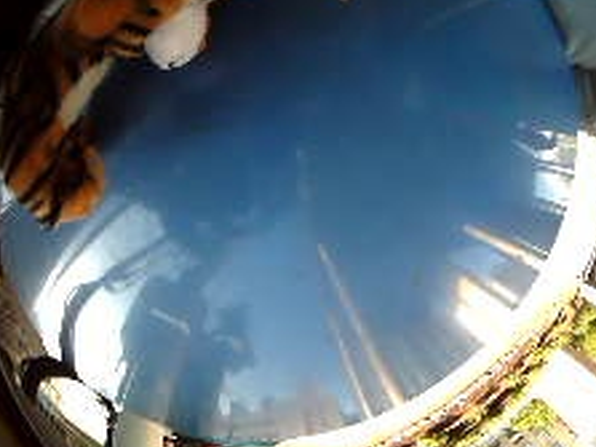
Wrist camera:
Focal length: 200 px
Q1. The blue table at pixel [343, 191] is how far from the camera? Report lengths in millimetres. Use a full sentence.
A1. The distance from the camera to the blue table at pixel [343, 191] is 106 mm.

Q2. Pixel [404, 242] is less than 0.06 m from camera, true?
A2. nope

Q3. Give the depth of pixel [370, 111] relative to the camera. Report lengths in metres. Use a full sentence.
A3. Looking through the camera, pixel [370, 111] is about 0.094 m away.

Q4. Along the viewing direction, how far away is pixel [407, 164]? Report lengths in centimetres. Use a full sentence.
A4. Pixel [407, 164] has a depth from the camera of 10.5 cm.

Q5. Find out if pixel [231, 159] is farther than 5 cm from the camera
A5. yep

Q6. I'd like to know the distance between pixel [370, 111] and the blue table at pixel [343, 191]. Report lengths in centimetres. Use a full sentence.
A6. Going straight from pixel [370, 111] to the blue table at pixel [343, 191] covers 4.7 cm.

